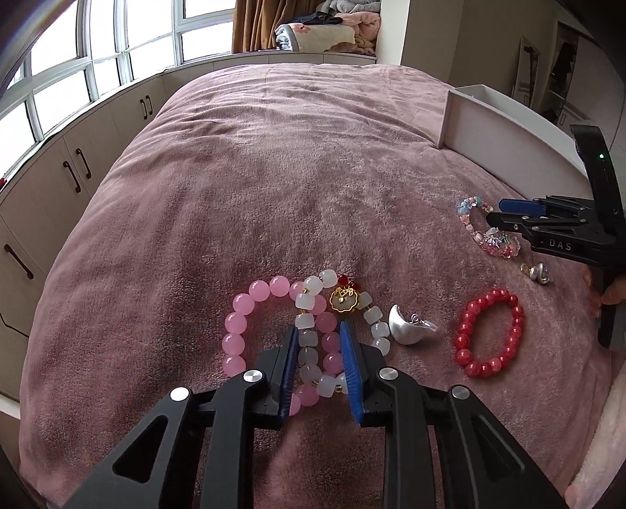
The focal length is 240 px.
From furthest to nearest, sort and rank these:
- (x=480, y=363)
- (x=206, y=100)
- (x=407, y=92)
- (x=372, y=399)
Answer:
(x=407, y=92)
(x=206, y=100)
(x=480, y=363)
(x=372, y=399)

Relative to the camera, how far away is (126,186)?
180 millimetres

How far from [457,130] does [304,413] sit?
0.377m

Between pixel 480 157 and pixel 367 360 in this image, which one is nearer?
pixel 367 360

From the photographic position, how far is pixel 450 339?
125 mm

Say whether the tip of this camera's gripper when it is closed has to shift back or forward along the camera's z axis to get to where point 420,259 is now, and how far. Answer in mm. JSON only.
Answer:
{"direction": "forward", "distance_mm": 23}

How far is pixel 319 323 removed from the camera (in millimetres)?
126

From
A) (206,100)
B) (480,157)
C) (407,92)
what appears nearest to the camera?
(480,157)

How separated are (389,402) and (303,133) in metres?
0.264

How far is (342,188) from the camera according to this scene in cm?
18.6

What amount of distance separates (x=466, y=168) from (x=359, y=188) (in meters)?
0.180

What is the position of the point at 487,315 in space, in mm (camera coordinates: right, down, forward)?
(121, 32, 135)

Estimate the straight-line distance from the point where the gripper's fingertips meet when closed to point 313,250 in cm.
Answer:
5.1

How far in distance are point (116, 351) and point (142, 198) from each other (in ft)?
0.443

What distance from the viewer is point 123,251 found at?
131mm

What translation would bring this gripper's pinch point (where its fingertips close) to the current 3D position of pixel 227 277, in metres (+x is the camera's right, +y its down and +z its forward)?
(-0.051, -0.031, 0.003)

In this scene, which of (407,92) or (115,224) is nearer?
(115,224)

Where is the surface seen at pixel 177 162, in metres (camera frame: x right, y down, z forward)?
(-0.139, -0.108, 0.195)

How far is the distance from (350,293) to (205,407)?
9.5 centimetres

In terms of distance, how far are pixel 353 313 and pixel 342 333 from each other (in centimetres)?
2.2

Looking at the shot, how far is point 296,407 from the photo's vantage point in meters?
0.100

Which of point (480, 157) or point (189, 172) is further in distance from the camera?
point (480, 157)

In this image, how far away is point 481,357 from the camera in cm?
11.9

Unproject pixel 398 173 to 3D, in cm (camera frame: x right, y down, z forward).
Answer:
(8.0, -9.3, 20.7)

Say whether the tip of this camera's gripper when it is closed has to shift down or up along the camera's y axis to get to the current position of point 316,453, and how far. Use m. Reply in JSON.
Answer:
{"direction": "down", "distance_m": 0.049}

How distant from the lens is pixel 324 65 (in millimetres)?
529

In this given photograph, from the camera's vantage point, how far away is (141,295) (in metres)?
0.117
